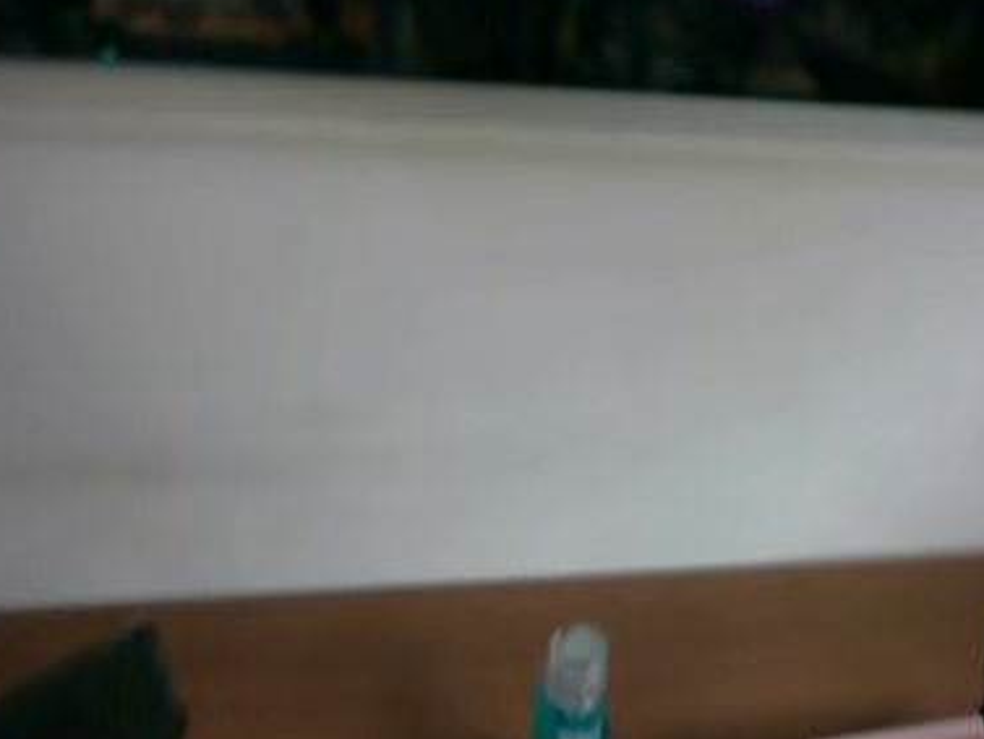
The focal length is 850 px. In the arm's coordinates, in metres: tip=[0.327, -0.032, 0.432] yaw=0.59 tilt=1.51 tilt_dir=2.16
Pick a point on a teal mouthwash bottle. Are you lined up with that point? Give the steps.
Teal mouthwash bottle: pixel (570, 724)
Spot straight below the gripper: below the image
Offset right in the image: about 0.020 m
Offset up in the image: about 0.219 m
Image right, in the arm's axes = (cos(yaw), sin(yaw)) = (cos(0.59), sin(0.59)) = (0.831, 0.556)
Image up, in the arm's axes = (-sin(yaw), cos(yaw)) = (-0.556, 0.831)
Move = offset right * image right + offset up * image up = 0.020 * (0.831, 0.556) + 0.219 * (-0.556, 0.831) = (-0.105, 0.193) m
New position = tip + move = (0.327, -0.032) + (-0.105, 0.193) = (0.222, 0.161) m
Length of the move = sqrt((-0.105)^2 + 0.193^2) = 0.220 m
Lined up (within 0.02 m)? 0.220 >= 0.02, so no
